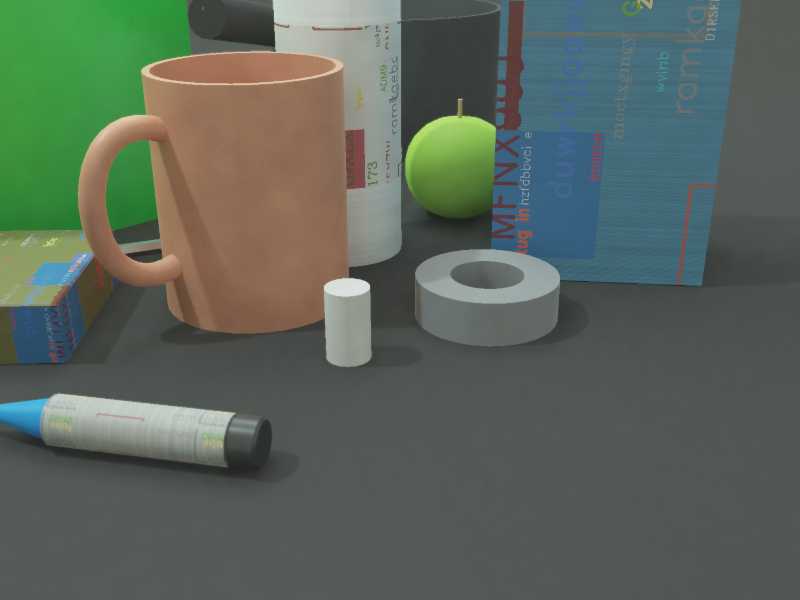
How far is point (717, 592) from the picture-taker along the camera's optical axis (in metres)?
0.24

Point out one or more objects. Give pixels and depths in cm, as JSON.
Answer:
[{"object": "marker", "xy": [145, 430], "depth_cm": 28.9}]

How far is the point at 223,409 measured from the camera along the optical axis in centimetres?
32.7

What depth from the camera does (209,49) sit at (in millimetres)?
1116

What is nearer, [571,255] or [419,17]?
[571,255]

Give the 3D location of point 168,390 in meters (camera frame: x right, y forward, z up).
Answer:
(-0.086, 0.340, -0.034)

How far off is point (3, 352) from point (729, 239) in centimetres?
36.0

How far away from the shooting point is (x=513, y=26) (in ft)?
1.29

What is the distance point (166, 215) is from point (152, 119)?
4.2cm

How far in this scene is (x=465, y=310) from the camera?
0.37m

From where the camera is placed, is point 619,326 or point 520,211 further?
point 520,211

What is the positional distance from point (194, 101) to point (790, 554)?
0.835ft

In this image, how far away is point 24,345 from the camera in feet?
1.17

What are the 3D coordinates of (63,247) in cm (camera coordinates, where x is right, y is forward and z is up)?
(-14.9, 40.5, 2.3)

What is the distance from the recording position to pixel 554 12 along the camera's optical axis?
38.8 centimetres

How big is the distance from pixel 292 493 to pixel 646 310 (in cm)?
19.6

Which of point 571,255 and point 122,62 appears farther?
point 122,62

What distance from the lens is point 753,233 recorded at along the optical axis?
0.50 m
